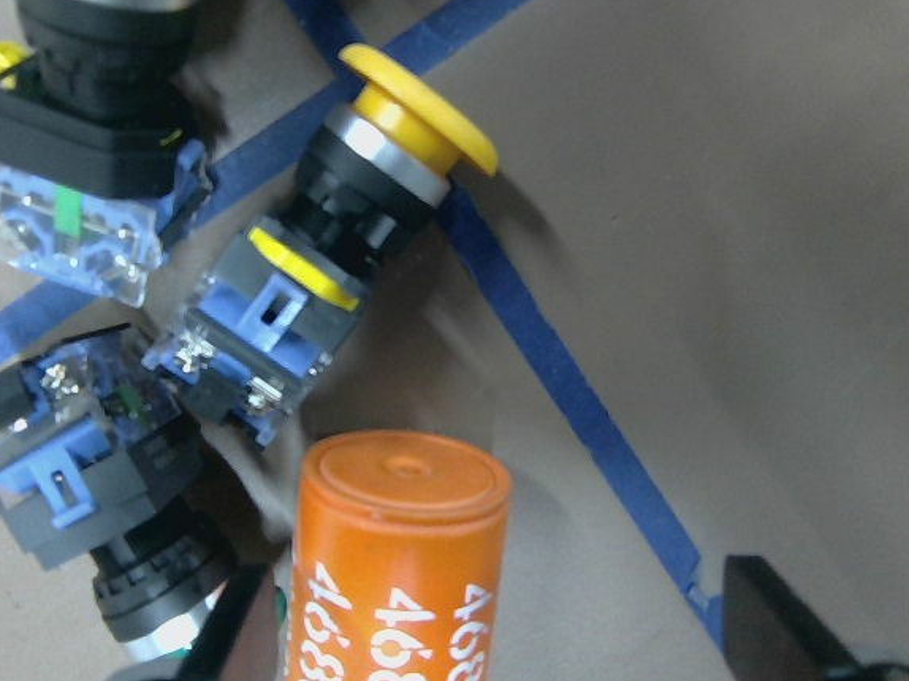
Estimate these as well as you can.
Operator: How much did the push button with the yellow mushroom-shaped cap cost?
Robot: The photo can't show what it cost.
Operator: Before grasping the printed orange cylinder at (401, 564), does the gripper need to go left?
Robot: yes
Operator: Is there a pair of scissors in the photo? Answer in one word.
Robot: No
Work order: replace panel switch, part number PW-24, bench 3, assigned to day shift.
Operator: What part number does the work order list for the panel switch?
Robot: PW-24
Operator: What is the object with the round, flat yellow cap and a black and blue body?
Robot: It is a push-button switch with a mushroom-shaped head.
